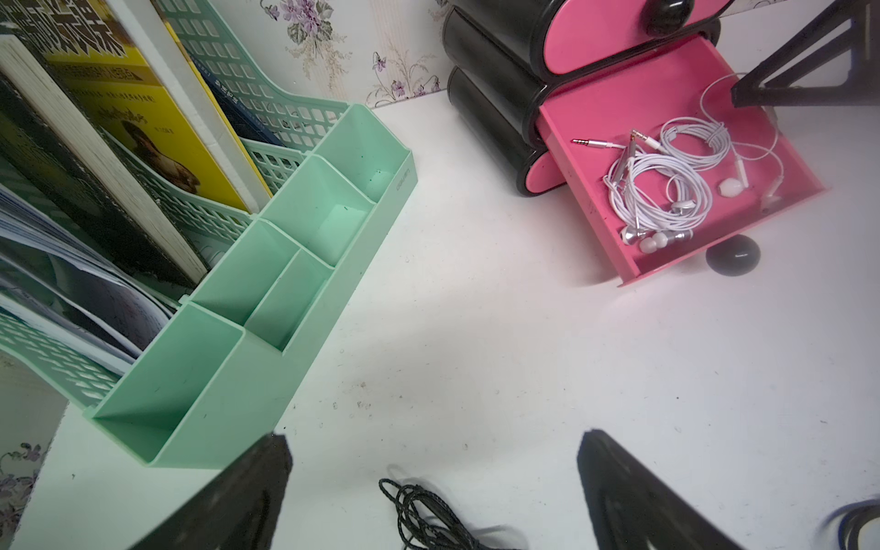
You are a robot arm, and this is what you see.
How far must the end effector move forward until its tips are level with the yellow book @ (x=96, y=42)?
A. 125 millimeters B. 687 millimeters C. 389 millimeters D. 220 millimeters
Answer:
D.
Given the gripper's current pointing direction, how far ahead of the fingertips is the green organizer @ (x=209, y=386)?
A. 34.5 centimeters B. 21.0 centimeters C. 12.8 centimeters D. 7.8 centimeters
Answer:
D.
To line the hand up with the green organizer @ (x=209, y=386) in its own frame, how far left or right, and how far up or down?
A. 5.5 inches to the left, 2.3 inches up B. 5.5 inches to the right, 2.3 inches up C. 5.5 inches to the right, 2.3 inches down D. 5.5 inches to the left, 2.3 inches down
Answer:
D.
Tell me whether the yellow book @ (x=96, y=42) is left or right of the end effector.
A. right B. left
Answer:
B.
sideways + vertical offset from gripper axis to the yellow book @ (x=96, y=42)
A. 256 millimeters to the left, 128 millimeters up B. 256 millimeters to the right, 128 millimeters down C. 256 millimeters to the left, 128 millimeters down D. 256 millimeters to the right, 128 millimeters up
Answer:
A.
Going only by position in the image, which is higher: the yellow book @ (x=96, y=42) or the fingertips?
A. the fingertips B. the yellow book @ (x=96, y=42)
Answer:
B.
